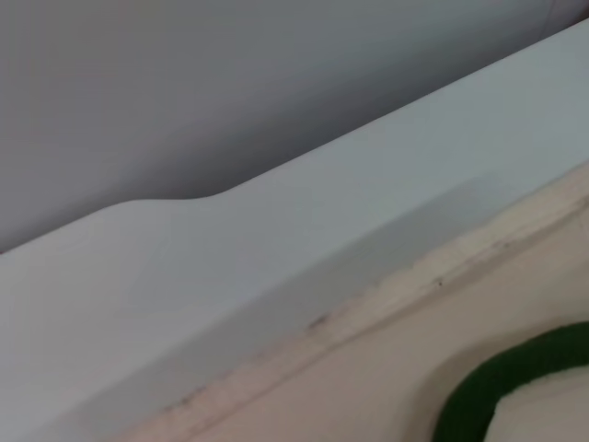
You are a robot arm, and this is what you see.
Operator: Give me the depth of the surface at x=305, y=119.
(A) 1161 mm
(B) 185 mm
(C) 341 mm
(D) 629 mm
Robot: C
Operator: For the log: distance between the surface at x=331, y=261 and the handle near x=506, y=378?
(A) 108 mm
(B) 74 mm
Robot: A
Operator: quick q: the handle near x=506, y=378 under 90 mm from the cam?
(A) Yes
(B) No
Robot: B
